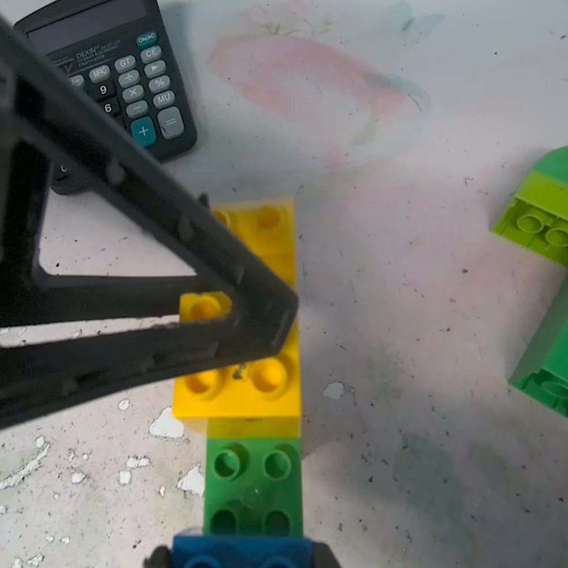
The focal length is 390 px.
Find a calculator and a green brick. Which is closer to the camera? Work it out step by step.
Calculator: pixel (98, 31), depth ≈ 31.7 cm
Green brick: pixel (254, 475), depth ≈ 10.4 cm
Compare the depths: 10.4 < 31.7
Closer: green brick
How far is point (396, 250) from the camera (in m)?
0.251
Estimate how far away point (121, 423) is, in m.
0.241
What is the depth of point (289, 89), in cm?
30.9
